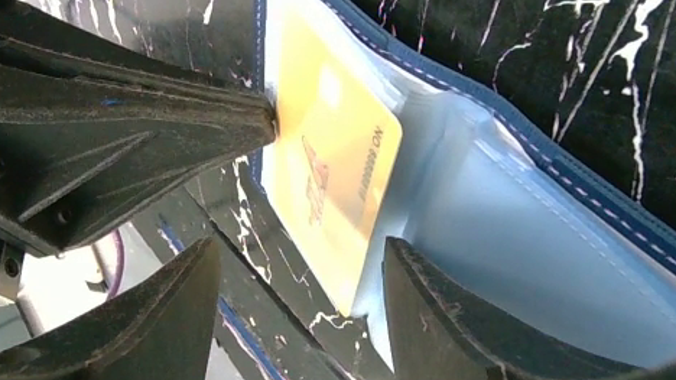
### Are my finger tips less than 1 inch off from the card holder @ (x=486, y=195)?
nope

